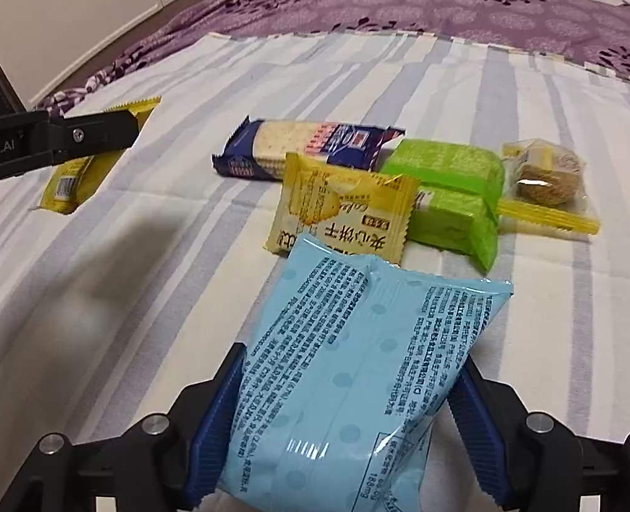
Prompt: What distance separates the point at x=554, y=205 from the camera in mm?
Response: 168

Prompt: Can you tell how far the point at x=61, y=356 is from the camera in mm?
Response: 184

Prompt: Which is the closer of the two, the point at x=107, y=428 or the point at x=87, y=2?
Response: point at x=107, y=428

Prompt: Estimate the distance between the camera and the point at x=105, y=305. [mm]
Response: 203

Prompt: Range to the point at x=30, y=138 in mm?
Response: 92

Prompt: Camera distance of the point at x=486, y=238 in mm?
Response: 166

